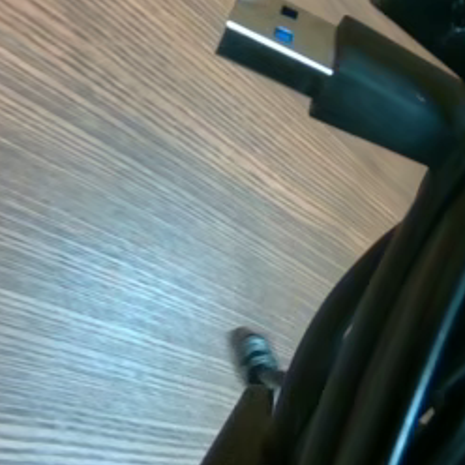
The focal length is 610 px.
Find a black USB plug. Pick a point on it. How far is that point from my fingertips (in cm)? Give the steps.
Where the fingertips would meet: at (289, 419), depth ≈ 9.5 cm
Black USB plug: at (383, 96), depth ≈ 9.2 cm
Forward = object depth - fingertip depth = 9.2 - 9.5 = -0.3 cm
Right of the fingertips ≈ 1.4 cm
Down from the fingertips ≈ -5.0 cm
Distance = √(forward² + right² + down²) = √((-0.3)² + 1.4² + (-5.0)²) = 5.2 cm
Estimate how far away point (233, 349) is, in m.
0.310
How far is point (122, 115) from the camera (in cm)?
24.1
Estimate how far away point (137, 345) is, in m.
0.266
